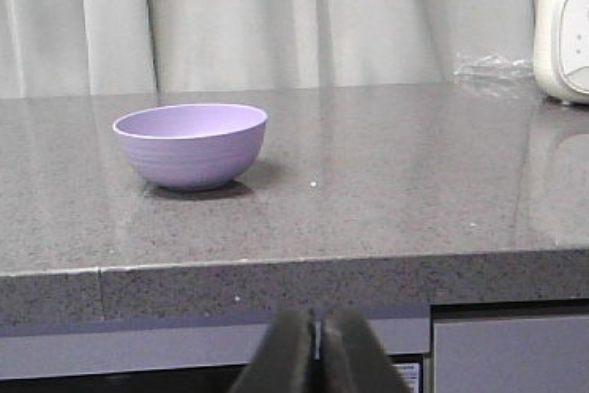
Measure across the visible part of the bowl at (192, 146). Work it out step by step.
Actual span ≈ 11.2 cm
Endpoints: (122, 146), (259, 146)
Span in pixels = 259 − 122 = 137 px
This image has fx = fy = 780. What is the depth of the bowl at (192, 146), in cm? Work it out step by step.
Distance = focal length × actual span ÷ span in pixels = 780 × 11.2 ÷ 137 = 63.8 cm
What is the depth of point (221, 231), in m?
0.577
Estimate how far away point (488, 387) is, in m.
0.576
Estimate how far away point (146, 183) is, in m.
0.692
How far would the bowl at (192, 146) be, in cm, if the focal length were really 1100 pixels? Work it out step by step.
Distance = focal length × actual span ÷ span in pixels = 1100 × 11.2 ÷ 137 = 89.9 cm
